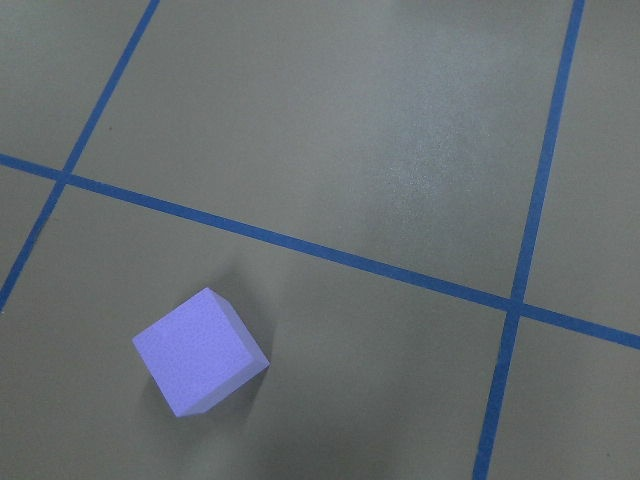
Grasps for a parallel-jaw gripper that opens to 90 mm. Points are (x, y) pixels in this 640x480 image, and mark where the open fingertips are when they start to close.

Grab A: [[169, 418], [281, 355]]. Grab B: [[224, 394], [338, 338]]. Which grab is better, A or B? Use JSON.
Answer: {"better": "A", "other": "finger_hits_object"}

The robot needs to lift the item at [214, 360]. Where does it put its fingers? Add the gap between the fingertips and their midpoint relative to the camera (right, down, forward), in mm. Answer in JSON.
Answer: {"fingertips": [[181, 298], [225, 415]], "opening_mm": 90, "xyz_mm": [-84, 83, 330]}

